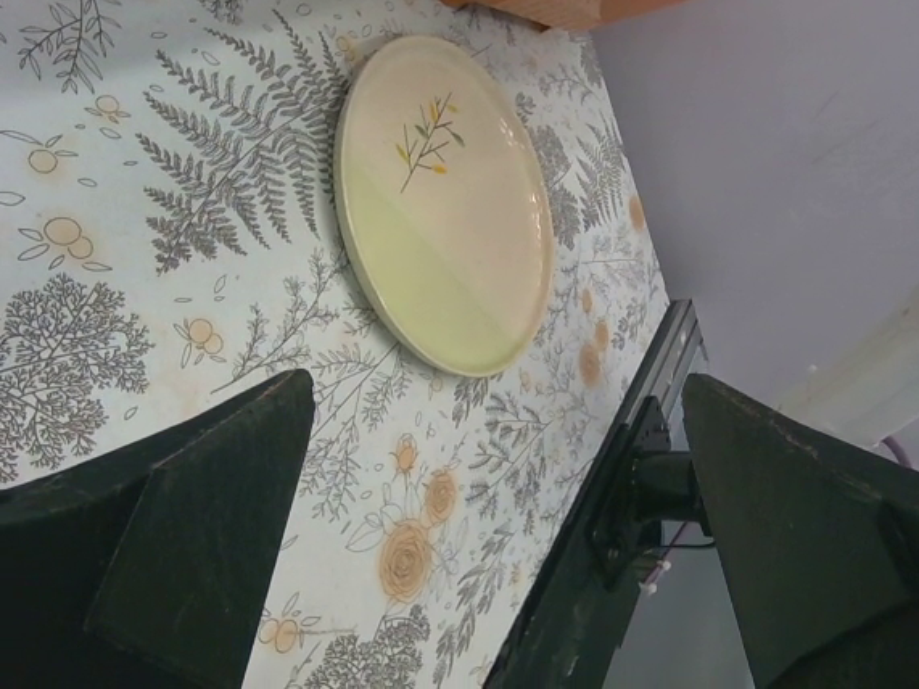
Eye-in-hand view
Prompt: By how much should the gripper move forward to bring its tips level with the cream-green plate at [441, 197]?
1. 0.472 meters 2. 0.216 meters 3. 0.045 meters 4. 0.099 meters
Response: 2.

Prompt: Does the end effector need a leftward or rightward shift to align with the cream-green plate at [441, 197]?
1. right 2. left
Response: 2.

